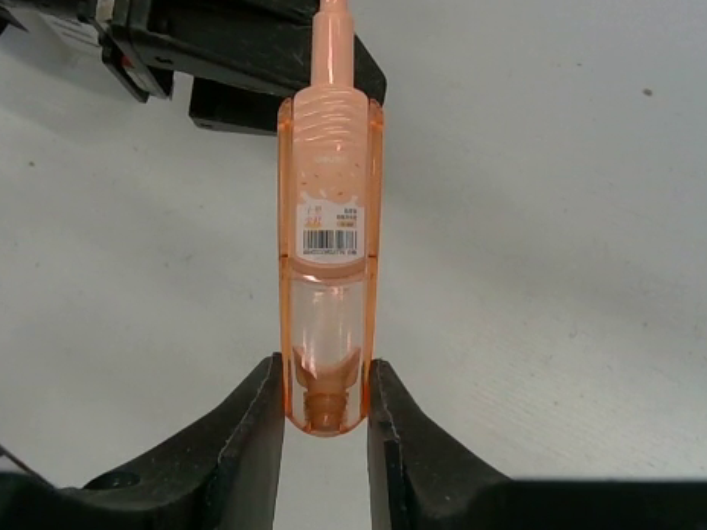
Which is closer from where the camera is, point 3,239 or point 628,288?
point 628,288

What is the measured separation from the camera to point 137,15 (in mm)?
186

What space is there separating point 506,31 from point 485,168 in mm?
127

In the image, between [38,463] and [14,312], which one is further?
[14,312]

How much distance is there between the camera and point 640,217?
1.380ft

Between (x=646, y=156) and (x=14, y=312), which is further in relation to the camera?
(x=14, y=312)

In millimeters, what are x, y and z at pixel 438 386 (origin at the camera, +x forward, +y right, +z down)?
(407, 58, 84)

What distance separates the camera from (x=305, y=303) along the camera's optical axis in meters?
0.143

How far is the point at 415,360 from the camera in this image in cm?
41.6

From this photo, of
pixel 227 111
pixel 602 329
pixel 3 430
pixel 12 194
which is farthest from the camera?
pixel 12 194

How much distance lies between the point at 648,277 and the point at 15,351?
1.614 feet

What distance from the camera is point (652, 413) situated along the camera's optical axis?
0.373m

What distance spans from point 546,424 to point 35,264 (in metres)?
0.435

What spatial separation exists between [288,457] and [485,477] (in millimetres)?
355

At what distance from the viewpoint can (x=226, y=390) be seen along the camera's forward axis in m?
0.437

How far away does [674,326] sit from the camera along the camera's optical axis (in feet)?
1.277

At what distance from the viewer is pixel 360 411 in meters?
0.145

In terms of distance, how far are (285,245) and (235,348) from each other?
0.317m

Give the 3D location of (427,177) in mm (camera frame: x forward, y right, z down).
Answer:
(467, 57, -67)

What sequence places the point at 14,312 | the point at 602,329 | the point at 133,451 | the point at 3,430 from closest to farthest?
the point at 602,329
the point at 133,451
the point at 3,430
the point at 14,312

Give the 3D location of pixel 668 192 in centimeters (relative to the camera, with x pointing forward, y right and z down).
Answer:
(42.3, 22.2, -5.1)

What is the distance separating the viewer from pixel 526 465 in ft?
1.235

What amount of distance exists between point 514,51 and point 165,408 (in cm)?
39.3
